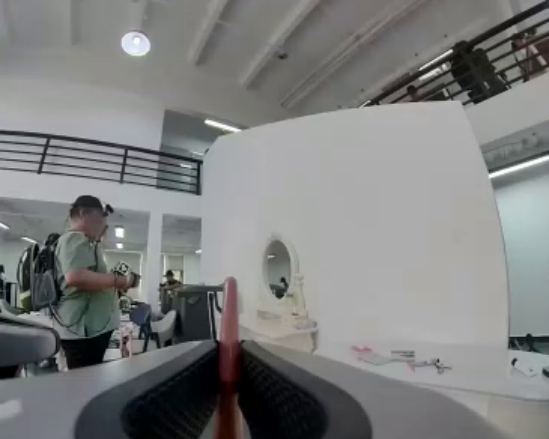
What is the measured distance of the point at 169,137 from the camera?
5035 mm

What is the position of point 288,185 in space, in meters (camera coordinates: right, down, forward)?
(0.137, -0.336, 2.259)

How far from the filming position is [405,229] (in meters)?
1.320

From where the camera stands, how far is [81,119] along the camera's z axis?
331.0 centimetres

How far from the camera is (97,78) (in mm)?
3592

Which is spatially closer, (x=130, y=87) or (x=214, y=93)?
(x=130, y=87)

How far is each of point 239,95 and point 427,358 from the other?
249.55 inches

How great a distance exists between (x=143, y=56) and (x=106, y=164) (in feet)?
10.116

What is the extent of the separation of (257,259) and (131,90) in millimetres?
4647

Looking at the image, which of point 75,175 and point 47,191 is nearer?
point 47,191

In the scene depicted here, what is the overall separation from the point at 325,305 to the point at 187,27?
5819 millimetres

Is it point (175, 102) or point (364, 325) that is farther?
point (175, 102)

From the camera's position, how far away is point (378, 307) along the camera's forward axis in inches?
53.74

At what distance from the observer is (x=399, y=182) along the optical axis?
138.5 centimetres

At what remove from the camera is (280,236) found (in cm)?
218.0

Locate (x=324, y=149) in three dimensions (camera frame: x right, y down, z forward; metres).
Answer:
(0.432, -0.599, 1.936)

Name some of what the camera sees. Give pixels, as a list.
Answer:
- thin red stick [227, 402]

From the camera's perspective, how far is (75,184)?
2983 mm
